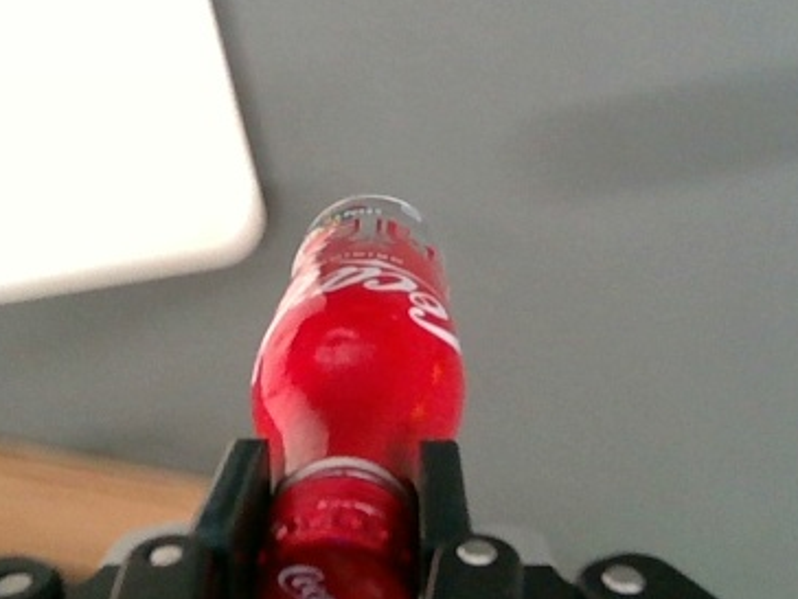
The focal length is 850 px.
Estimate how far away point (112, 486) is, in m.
0.540
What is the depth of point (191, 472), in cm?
56.0
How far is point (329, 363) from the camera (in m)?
0.189
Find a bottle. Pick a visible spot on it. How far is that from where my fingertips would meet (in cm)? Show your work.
Where the fingertips would meet: pixel (332, 489), depth: about 15.5 cm
Bottle: pixel (356, 376), depth: about 18.6 cm
Forward = object depth - fingertip depth = 18.6 - 15.5 = 3.1 cm
Right of the fingertips: about 0.3 cm
Down from the fingertips: about -1.4 cm
Distance = sqrt(forward^2 + right^2 + down^2) = sqrt(3.1^2 + 0.3^2 + (-1.4)^2) = 3.4 cm
